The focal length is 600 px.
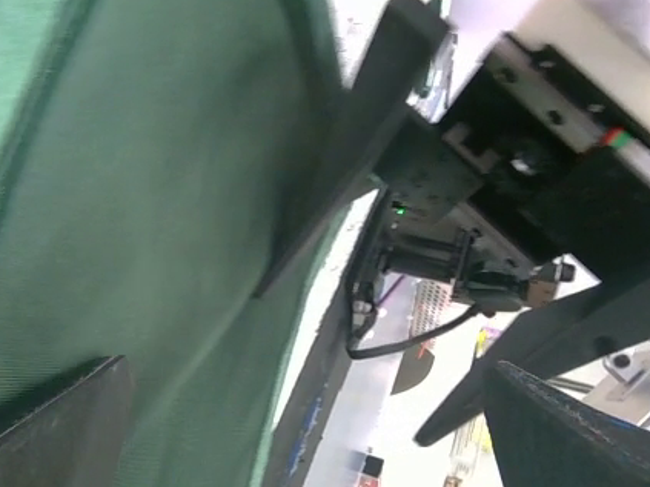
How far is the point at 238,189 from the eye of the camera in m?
0.20

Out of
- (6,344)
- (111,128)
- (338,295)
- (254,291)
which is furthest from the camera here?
(338,295)

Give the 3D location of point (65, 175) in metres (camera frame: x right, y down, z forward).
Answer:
(-0.053, -0.014, 0.122)

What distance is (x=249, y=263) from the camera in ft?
0.73

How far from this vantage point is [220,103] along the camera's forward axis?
177 millimetres

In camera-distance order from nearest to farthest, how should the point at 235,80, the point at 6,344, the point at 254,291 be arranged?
the point at 6,344
the point at 235,80
the point at 254,291

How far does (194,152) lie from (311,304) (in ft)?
0.61

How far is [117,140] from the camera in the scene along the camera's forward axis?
13.6 cm

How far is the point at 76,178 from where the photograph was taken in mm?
125

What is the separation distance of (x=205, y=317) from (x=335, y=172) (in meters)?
0.07

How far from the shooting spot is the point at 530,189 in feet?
0.73

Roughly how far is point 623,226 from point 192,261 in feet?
0.45

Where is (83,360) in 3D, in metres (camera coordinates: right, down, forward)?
(-0.057, 0.028, 0.139)

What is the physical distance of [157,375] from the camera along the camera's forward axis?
0.17 m

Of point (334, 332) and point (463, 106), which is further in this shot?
point (334, 332)

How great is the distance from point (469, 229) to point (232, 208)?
0.362 ft

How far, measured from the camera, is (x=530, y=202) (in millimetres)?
216

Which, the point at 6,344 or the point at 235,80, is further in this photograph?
the point at 235,80

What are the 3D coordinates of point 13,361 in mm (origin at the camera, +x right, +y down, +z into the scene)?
(-62, 23, 116)

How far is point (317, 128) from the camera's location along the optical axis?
0.25m

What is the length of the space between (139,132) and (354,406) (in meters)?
0.50

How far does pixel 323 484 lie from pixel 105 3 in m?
0.49

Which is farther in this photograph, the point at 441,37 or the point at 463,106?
the point at 463,106
